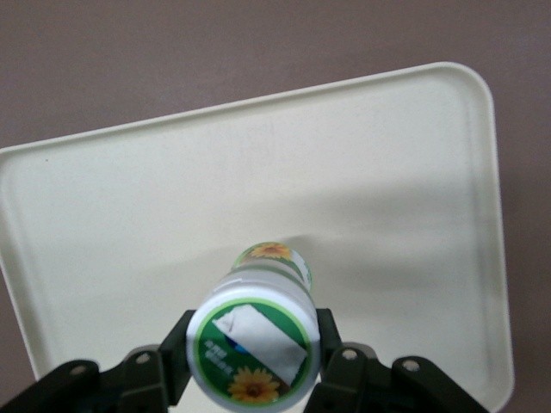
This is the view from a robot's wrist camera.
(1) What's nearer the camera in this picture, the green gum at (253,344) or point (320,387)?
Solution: point (320,387)
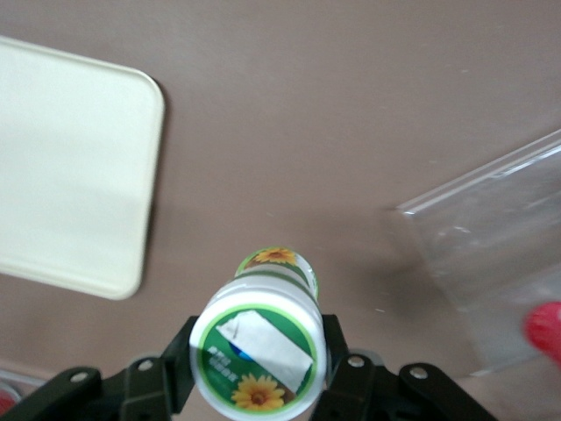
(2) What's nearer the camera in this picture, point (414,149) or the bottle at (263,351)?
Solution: the bottle at (263,351)
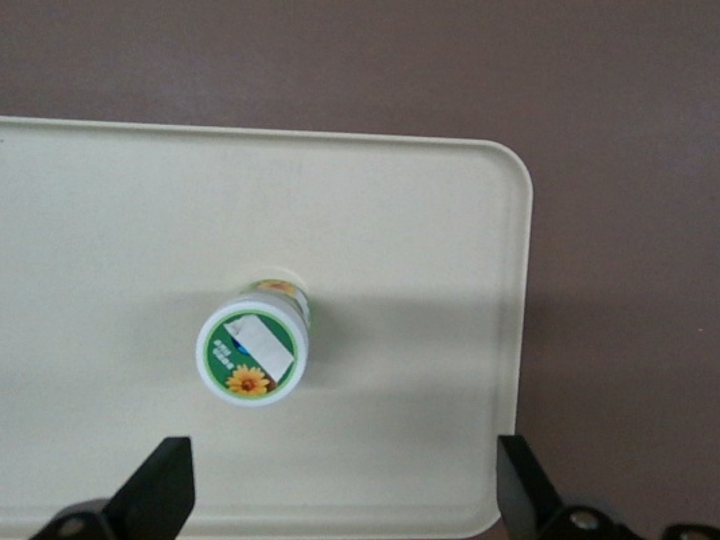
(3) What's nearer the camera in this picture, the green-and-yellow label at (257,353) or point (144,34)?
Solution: the green-and-yellow label at (257,353)
